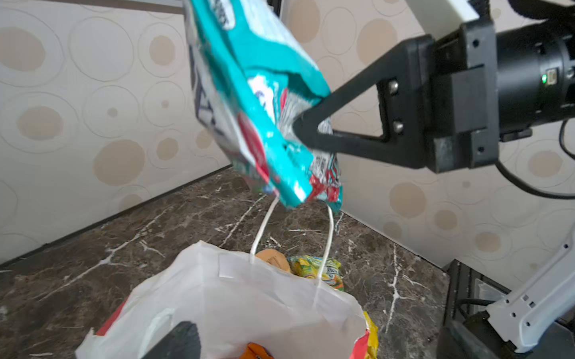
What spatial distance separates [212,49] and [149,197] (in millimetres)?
717

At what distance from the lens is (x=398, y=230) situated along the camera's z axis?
30.86 inches

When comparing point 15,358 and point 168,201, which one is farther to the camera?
point 168,201

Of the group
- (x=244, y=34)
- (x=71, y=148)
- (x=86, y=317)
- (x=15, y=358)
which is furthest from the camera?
(x=71, y=148)

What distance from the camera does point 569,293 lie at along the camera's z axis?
31.1 cm

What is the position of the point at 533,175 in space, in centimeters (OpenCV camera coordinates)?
(55.8, -0.8, 54.2)

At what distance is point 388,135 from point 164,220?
2.039 feet

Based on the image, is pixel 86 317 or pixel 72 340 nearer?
pixel 72 340

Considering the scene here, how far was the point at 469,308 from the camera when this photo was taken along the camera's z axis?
579 millimetres

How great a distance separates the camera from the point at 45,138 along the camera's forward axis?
0.531m

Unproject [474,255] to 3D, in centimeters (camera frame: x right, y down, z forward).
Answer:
(51.3, 19.5, 67.2)

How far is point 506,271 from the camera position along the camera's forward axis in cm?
63.7

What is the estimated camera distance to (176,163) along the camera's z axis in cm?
77.5

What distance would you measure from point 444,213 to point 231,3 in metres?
0.746

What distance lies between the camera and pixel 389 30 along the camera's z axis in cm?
62.9

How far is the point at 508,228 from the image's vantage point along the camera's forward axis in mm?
604

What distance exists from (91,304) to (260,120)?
53.6 cm

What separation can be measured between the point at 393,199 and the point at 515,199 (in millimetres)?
294

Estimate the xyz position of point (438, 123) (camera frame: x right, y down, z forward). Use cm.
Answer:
(8.2, -2.8, 13.5)

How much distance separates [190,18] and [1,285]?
2.022ft

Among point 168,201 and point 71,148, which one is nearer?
point 71,148

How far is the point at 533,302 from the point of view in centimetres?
34.2

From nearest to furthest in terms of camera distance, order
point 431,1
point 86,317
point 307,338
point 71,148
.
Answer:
point 431,1, point 307,338, point 86,317, point 71,148
